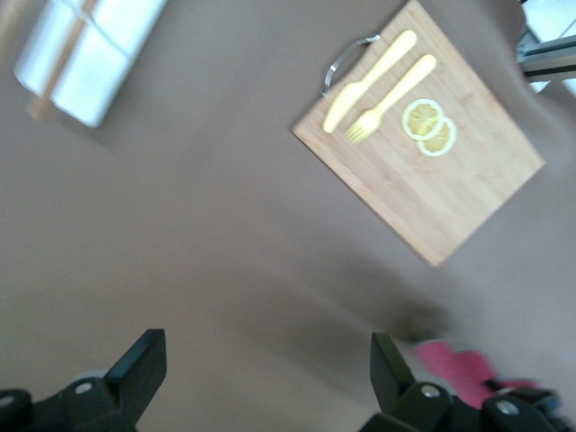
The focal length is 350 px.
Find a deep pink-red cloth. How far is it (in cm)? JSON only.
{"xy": [466, 369], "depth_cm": 50.1}
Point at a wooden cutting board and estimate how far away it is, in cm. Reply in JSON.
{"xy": [435, 200], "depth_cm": 55.2}
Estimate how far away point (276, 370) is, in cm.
62.4
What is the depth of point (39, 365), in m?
0.573
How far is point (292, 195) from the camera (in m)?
0.536
